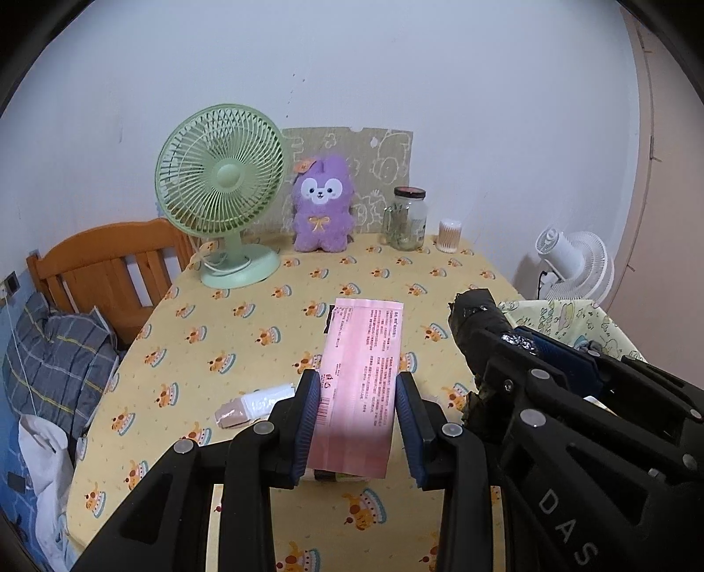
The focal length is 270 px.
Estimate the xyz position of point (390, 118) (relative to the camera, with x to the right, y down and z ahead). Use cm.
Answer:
(8.6, -45.4, 52.9)

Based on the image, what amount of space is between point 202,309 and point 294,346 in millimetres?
198

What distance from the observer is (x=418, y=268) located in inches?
21.40

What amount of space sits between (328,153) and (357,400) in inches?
24.13

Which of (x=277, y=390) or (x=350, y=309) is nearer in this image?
(x=350, y=309)

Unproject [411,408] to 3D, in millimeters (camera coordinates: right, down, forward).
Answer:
(20, 36, 90)

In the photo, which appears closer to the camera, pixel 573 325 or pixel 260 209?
pixel 573 325

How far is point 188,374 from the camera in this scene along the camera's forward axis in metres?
0.30

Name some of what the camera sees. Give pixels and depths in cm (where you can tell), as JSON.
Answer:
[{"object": "wooden chair", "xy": [110, 273]}, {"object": "green desk fan", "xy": [222, 194], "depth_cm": 33.6}, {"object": "flat pink packet", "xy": [361, 374], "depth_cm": 12.3}]

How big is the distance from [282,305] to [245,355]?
12.0cm

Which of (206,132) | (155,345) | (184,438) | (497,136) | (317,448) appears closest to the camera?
(317,448)

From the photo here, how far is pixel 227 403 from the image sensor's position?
0.25 m

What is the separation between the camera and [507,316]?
0.24 m

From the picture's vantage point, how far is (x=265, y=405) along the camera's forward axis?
0.26 m

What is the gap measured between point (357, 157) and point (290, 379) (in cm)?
53.2

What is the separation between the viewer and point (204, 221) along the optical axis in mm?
352

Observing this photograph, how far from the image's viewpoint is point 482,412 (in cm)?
10.6

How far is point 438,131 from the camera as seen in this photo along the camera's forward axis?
21.79 inches
